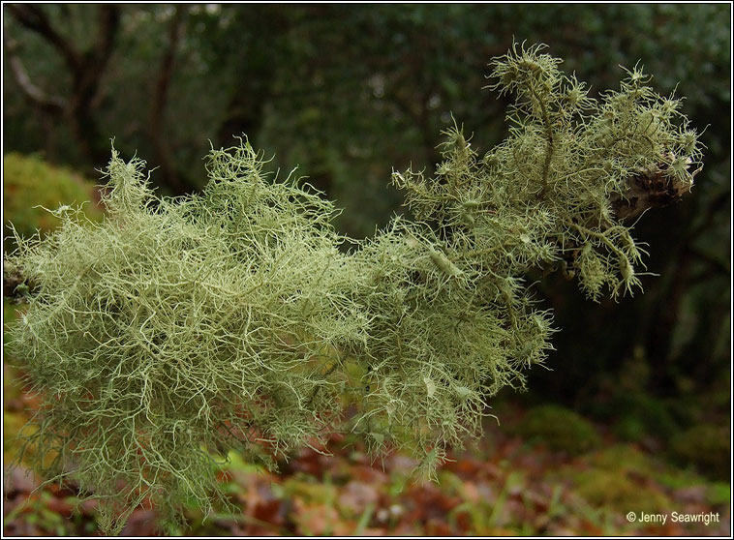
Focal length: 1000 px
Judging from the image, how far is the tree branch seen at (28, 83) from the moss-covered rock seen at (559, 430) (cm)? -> around 249.8 cm
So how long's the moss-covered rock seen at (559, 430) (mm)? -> around 283 mm
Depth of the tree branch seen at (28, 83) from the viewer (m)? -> around 4.059 m
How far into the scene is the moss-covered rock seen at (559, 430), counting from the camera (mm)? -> around 3542 mm
